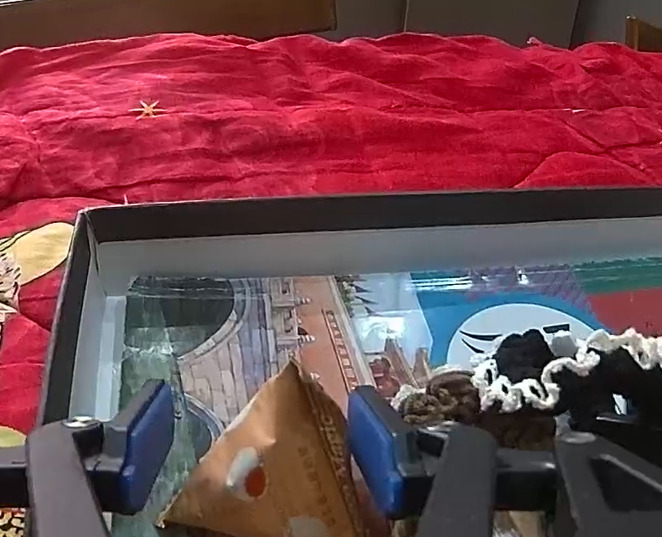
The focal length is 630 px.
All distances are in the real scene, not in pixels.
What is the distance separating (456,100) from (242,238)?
0.23m

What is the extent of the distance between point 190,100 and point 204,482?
0.819 ft

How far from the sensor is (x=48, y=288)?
222 mm

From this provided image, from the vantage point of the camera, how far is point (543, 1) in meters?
1.30

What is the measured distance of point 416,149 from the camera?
1.070 ft

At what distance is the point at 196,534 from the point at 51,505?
0.287ft

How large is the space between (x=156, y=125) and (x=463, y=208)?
16.9 cm

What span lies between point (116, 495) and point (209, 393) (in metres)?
0.09

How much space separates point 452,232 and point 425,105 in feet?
0.52

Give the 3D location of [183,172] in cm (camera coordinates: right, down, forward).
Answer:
(-7.0, -4.5, 28.8)

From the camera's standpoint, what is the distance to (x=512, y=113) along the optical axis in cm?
38.2

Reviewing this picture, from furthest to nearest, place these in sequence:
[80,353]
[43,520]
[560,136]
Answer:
[560,136], [80,353], [43,520]

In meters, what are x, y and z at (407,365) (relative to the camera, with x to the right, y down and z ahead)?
(0.026, 0.032, 0.205)

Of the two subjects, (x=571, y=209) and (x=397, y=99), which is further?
(x=397, y=99)

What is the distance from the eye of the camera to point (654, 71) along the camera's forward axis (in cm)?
48.1

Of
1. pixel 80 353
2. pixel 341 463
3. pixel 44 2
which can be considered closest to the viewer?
pixel 341 463

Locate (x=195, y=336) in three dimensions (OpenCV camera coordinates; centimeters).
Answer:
(-4.5, 2.3, 20.3)

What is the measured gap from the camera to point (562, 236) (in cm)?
24.9

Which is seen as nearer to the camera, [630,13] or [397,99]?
[397,99]

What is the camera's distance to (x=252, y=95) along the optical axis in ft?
1.17

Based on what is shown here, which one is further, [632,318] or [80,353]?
[632,318]

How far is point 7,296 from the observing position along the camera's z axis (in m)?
0.22

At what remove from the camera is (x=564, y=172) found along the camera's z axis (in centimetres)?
33.0
